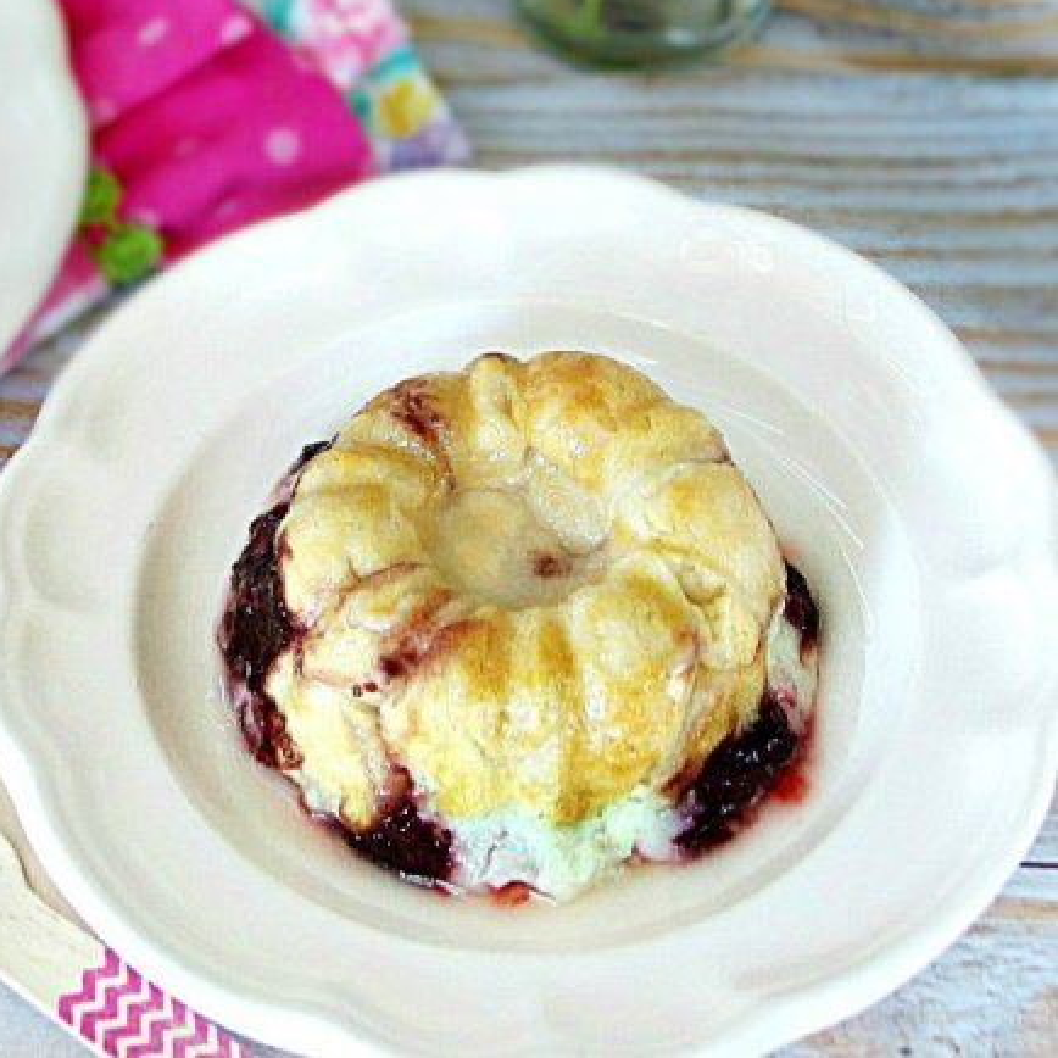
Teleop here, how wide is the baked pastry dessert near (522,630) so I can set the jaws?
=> Approx. 10.8 cm.
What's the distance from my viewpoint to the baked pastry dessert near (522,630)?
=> Approx. 53.9 cm.
